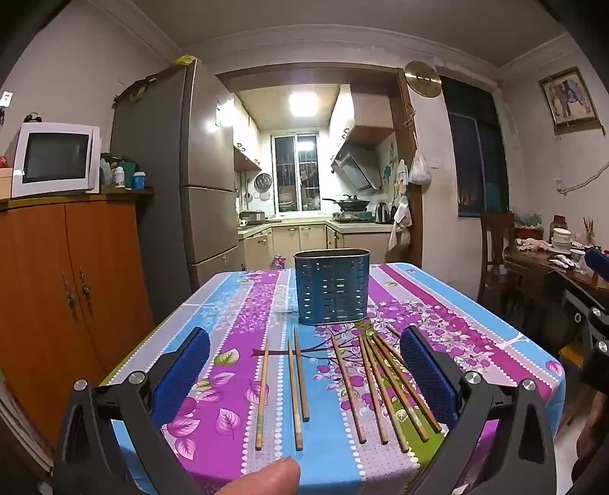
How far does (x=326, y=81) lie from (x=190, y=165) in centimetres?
142.6

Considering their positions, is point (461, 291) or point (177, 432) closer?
point (177, 432)

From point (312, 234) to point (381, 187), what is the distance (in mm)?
1300

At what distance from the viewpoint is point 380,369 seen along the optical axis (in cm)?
31.1

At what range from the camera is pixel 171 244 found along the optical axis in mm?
953

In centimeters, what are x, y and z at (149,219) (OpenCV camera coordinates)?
(-73.6, -19.3, 93.9)

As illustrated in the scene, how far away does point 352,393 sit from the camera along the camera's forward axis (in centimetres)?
26.7

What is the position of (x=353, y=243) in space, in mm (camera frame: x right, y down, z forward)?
(403, -126, 1880)

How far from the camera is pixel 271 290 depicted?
0.678m

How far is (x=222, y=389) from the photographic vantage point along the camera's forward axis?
0.281m

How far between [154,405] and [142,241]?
1.179 metres

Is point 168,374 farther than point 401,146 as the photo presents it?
No

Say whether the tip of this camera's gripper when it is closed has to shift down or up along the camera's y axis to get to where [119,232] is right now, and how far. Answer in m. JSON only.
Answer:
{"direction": "up", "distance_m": 0.147}

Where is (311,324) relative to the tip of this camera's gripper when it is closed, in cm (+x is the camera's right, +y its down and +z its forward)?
(1.8, 9.8, 33.7)

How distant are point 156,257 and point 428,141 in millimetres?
1932

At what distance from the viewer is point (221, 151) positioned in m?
1.191

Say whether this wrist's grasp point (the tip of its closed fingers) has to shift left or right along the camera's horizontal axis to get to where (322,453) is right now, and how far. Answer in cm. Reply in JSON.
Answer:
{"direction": "right", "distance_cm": 2.0}

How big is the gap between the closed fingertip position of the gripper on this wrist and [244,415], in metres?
0.202

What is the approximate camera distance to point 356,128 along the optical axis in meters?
1.771

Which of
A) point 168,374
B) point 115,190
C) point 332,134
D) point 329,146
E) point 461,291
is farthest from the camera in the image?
point 329,146

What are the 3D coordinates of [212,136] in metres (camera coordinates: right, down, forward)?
(-0.485, -0.658, 1.067)

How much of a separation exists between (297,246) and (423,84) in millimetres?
2622

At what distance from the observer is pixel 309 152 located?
3649 mm

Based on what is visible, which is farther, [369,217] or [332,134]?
[332,134]

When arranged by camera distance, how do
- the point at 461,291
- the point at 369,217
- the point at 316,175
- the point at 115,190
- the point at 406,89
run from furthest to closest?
the point at 316,175 > the point at 369,217 > the point at 461,291 > the point at 406,89 > the point at 115,190

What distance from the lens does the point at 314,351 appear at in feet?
1.227

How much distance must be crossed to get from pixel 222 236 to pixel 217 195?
230mm
